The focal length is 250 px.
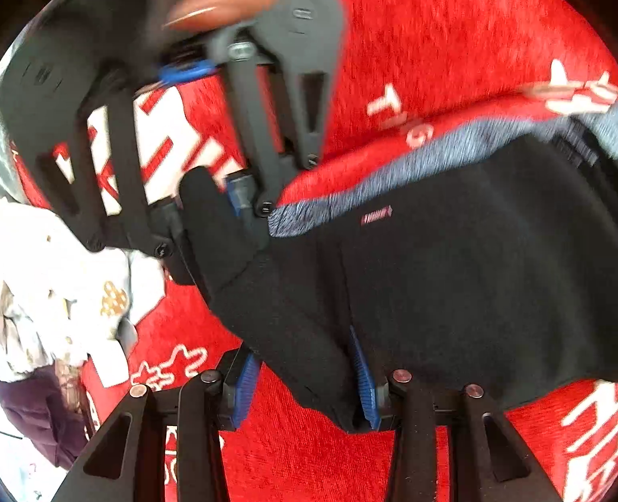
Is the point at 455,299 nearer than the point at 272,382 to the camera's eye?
Yes

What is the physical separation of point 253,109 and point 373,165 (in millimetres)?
179

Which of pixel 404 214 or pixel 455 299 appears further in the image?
pixel 404 214

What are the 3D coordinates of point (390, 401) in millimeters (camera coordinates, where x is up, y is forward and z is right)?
(-47, 64, 26)

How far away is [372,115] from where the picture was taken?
222mm

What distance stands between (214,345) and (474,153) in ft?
0.95

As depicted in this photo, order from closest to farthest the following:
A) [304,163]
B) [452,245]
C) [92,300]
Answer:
[304,163] < [452,245] < [92,300]

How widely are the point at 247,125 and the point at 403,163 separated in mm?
148

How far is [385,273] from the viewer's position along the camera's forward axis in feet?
0.50

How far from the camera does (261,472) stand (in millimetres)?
139

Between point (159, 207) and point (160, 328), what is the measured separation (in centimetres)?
25.1

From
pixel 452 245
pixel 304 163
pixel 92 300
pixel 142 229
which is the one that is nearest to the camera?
pixel 142 229

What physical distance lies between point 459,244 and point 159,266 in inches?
13.68

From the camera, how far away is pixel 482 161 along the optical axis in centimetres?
15.6

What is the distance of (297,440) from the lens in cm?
14.5

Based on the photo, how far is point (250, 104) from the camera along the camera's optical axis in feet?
0.25

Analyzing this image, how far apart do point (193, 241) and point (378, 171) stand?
16.4 cm

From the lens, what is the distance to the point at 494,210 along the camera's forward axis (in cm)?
13.8

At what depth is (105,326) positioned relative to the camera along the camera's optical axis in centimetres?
25.8

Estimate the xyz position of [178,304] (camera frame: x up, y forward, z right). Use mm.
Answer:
(-62, 266, -157)

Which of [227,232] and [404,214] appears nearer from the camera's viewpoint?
[227,232]

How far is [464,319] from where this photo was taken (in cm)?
12.3

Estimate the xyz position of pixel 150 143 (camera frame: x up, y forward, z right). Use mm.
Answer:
(132, 234, -188)
